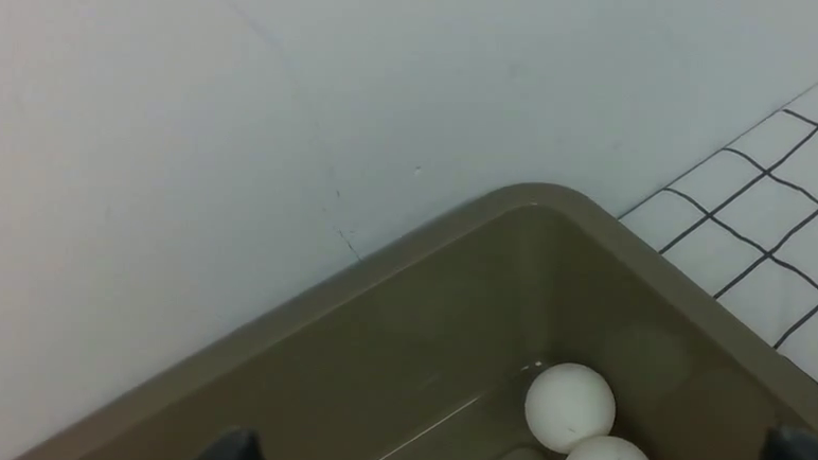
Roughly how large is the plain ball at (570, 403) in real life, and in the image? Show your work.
True size ≈ 3.9 cm
Opposite edges: (528, 424), (608, 386)
Size in the image = √((608 - 528)² + (424 - 386)²) = 89 px
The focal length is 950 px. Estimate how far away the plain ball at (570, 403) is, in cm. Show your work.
Distance from the camera = focal length × true size / size in the image = 950 × 3.9 / 89 = 41.6 cm
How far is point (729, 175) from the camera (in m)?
0.546
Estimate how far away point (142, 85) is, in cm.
30.2
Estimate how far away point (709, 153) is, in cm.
55.6
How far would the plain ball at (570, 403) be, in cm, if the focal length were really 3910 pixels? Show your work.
Distance from the camera = focal length × true size / size in the image = 3910 × 3.9 / 89 = 171.3 cm
